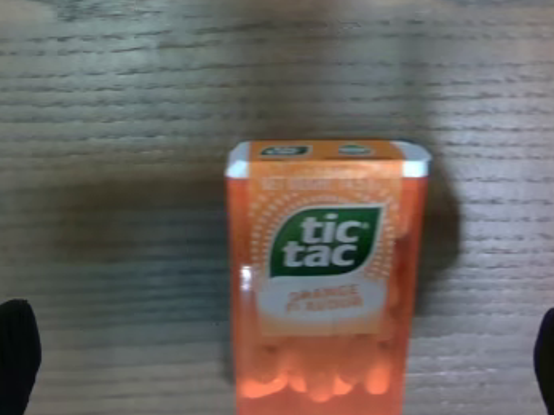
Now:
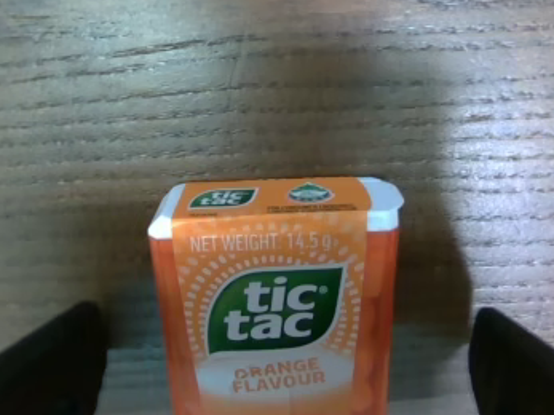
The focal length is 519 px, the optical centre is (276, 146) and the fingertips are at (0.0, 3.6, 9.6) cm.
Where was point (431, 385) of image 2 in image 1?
[440, 325]
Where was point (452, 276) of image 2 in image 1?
[461, 229]
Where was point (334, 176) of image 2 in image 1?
[369, 139]
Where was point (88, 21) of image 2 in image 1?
[178, 3]
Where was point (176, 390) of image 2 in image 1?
[237, 310]
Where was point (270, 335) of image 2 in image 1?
[320, 263]
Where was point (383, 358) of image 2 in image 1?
[408, 292]
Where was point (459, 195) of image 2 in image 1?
[469, 160]
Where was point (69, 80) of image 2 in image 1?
[158, 52]
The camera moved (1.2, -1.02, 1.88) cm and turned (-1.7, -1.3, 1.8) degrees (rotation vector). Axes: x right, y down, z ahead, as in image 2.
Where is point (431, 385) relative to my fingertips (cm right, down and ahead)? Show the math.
Match in image 1: (440, 325)
Lens distortion: small
With the camera's turn undone = (440, 325) rotated by (1.7, 1.3, -1.8) degrees = (457, 304)
Shift in y = 304 − 385 = -81 px
Pixels from centre = 304 − 146 = 158 px
Depth = (focal length × move down − pixels from centre × move ahead) / shift = (519 × (-1.02) − 158 × 1.88) / (-81) = (-529.38 − 297.04) / (-81) = -826.42 / (-81) = 10.2 cm
Right of the camera = (x − centre x) × depth / focal length = (431 − 276) × 10.2 / 519 = 3.0 cm
Down from the camera = (y − centre y) × depth / focal length = (385 − 146) × 10.2 / 519 = 4.7 cm
From the fingertips = (right, down, depth) − fingertips = (3.0, 4.7, 10.2) − (0.0, 3.6, 9.6) = (3.0, 1.1, 0.6) cm
If I closed now, would that point be between the fingertips? maybe
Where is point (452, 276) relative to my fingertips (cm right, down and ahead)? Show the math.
Match in image 1: (461, 229)
Lens distortion: small
With the camera's turn undone = (461, 229) rotated by (1.7, 1.3, -1.8) degrees = (476, 208)
Shift in y = 208 − 276 = -68 px
Pixels from centre = 208 − 146 = 62 px
Depth = (focal length × move down − pixels from centre × move ahead) / shift = (519 × (-1.02) − 62 × 1.88) / (-68) = (-529.38 − 116.56) / (-68) = -645.94 / (-68) = 9.5 cm
Right of the camera = (x − centre x) × depth / focal length = (452 − 276) × 9.5 / 519 = 3.2 cm
Down from the camera = (y − centre y) × depth / focal length = (276 − 146) × 9.5 / 519 = 2.4 cm
From the fingertips = (right, down, depth) − fingertips = (3.2, 2.4, 9.5) − (0.0, 3.6, 9.6) = (3.2, -1.2, -0.1) cm
If I closed now, would that point be between the fingertips? maybe
